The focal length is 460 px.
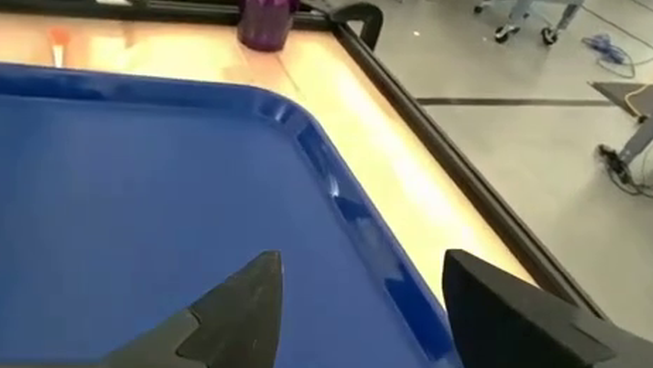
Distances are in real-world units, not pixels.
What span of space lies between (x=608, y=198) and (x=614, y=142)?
0.64 m

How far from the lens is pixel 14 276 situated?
28.7cm

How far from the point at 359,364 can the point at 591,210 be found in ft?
6.90

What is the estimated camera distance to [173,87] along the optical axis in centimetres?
44.8

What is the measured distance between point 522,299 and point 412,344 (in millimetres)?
270

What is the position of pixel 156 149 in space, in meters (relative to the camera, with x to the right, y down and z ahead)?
(-0.156, -0.032, 0.411)

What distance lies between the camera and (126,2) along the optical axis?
22.09 inches

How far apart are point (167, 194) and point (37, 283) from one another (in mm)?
117

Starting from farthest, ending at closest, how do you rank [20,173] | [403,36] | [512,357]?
[403,36]
[20,173]
[512,357]

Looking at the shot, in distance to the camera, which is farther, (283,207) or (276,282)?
(283,207)

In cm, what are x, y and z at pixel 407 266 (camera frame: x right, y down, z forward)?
(6.2, 6.3, 34.8)

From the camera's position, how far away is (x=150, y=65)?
1.659 ft

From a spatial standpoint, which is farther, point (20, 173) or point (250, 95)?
point (250, 95)

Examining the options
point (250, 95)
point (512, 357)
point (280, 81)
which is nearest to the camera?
point (512, 357)

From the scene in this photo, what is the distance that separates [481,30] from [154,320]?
3.62 m

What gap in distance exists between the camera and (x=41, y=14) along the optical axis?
524 millimetres

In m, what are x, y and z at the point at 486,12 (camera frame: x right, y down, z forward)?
(1.339, -1.435, 3.821)

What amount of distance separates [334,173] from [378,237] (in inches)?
3.20

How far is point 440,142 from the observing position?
0.51 meters

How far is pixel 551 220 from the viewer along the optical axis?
1.92 metres

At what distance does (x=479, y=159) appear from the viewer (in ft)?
6.98

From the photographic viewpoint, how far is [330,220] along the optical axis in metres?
0.40

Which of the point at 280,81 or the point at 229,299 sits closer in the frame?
the point at 229,299
